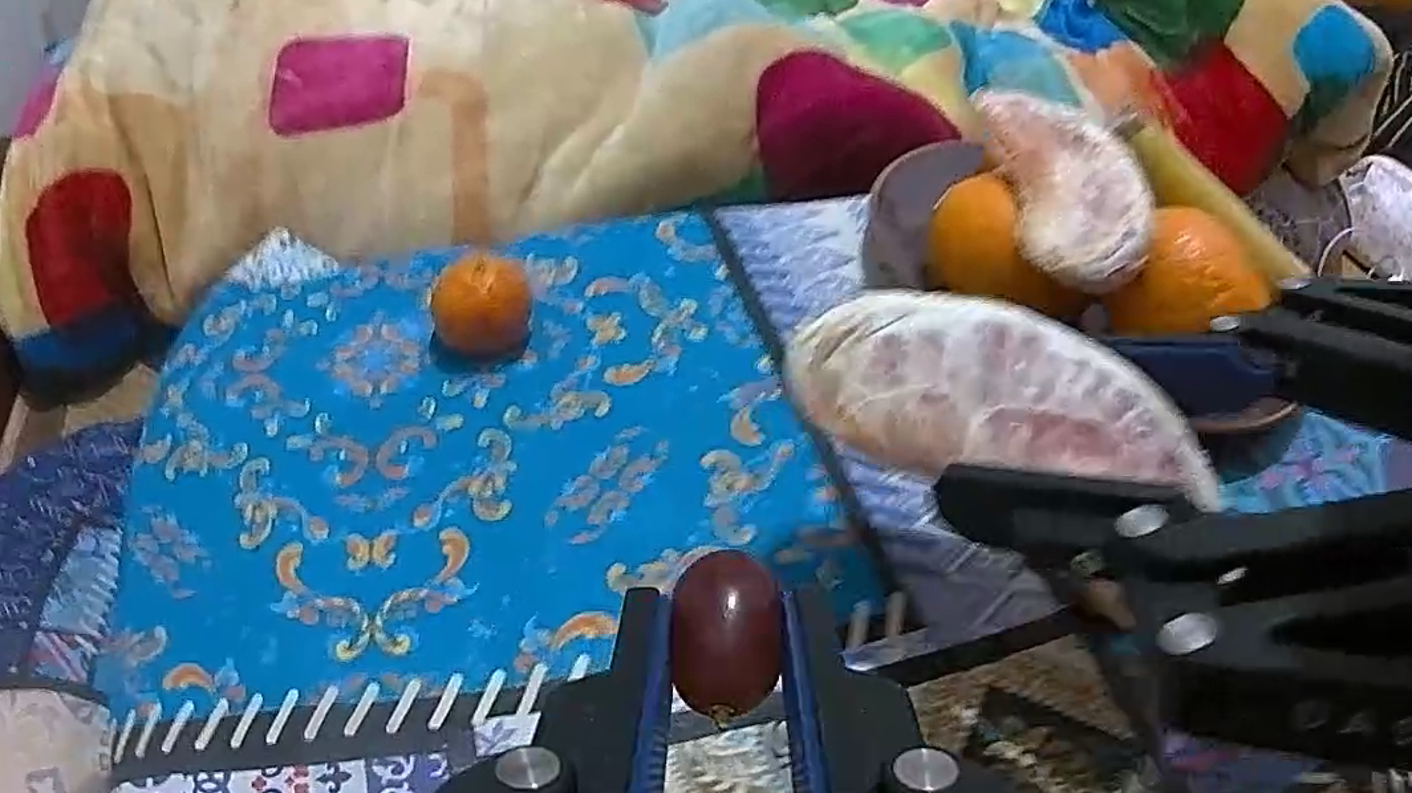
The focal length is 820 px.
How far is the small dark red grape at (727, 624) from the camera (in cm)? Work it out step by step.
Actual size ≈ 2.6 cm
Opposite edges: (727, 550), (727, 719)
Size in the image = 719 - 550 = 169 px
Depth = focal length * actual size / size in the image = 820 * 2.6 / 169 = 12.6 cm
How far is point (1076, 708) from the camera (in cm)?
18.1
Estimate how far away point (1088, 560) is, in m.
0.131
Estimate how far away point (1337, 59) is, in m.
0.548
